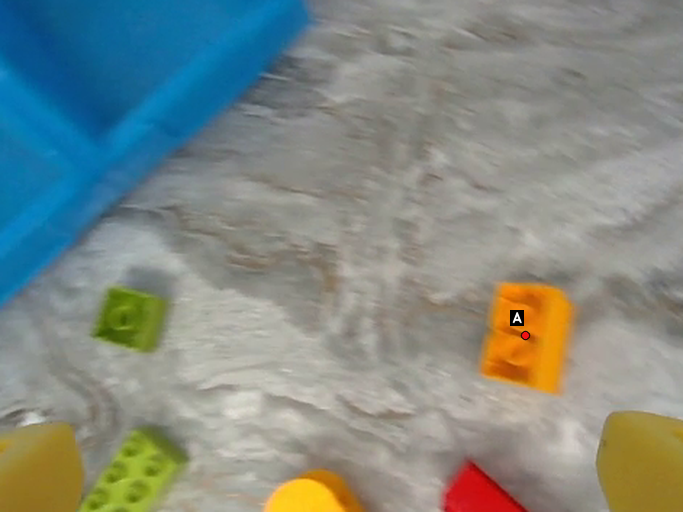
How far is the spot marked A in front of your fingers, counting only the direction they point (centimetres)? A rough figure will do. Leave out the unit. 15
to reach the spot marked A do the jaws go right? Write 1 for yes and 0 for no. 1
